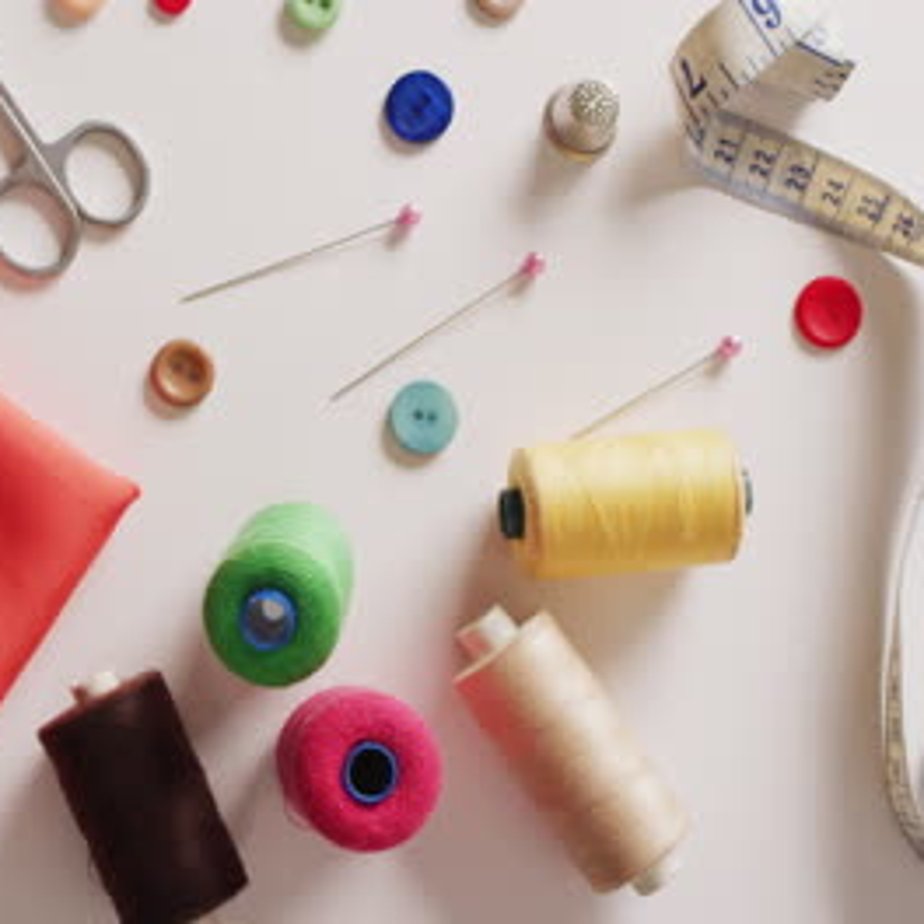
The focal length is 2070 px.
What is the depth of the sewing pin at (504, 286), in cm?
44.9
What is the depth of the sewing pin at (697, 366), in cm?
45.6
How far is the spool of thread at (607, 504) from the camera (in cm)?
42.6
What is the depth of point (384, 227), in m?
0.446
